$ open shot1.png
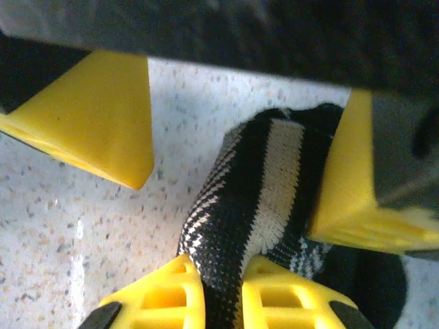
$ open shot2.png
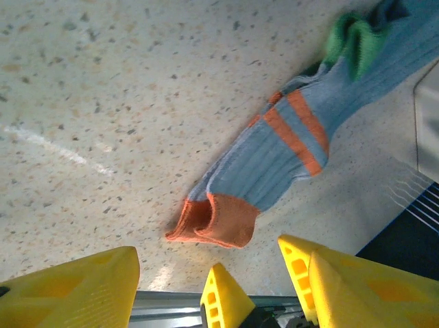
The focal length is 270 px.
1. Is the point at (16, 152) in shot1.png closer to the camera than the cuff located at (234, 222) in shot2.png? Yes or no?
Yes.
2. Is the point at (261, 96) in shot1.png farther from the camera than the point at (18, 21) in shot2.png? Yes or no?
Yes.
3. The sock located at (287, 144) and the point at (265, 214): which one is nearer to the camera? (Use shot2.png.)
The sock located at (287, 144).
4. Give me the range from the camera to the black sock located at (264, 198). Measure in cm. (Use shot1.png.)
9.0 cm.
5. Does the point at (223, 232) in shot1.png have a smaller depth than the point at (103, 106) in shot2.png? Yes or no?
Yes.
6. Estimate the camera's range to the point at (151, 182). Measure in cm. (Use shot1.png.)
14.2 cm.
